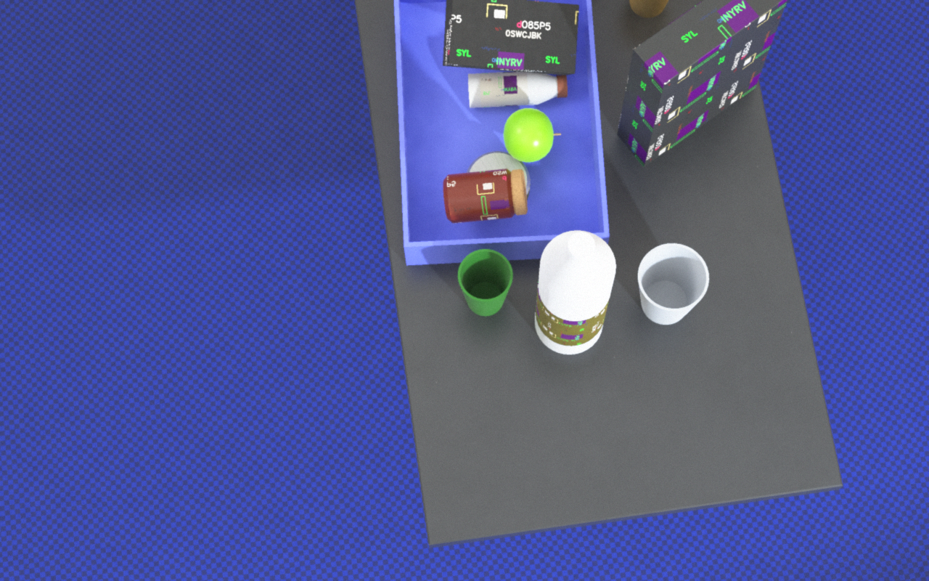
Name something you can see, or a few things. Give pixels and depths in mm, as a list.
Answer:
- jar (485,195): 2203 mm

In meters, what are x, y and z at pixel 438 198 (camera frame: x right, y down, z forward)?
(-0.034, -0.121, 2.306)

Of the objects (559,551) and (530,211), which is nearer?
(530,211)

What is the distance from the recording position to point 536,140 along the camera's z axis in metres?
2.241

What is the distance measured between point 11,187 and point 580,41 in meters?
1.112

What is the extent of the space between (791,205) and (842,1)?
15.44 inches

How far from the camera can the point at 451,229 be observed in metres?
2.293

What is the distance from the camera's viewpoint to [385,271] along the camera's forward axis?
2912mm

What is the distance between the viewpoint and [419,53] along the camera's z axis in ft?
7.767

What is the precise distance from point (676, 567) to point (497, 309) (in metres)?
0.728

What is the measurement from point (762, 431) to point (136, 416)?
43.63 inches

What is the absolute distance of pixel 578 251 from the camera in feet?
6.424

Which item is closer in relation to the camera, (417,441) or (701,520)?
(417,441)

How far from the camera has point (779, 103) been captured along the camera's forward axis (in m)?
2.993

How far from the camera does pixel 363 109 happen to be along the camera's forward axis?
299.8cm

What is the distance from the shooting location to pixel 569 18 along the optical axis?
2280mm

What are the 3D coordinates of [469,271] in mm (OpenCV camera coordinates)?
(7, -24, 2218)

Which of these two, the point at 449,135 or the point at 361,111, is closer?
the point at 449,135
